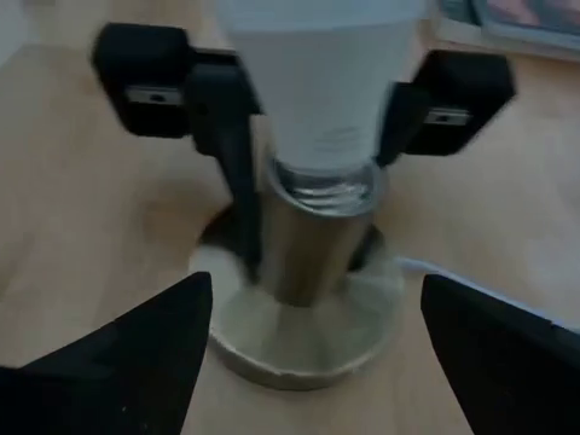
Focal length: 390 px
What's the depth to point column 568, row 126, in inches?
12.2 inches
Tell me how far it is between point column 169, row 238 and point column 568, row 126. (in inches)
12.1 inches
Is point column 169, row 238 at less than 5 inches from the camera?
no
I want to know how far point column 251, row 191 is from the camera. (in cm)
16.0 centimetres
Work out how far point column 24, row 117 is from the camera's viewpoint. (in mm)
238 millimetres
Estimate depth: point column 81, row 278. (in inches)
6.9 inches
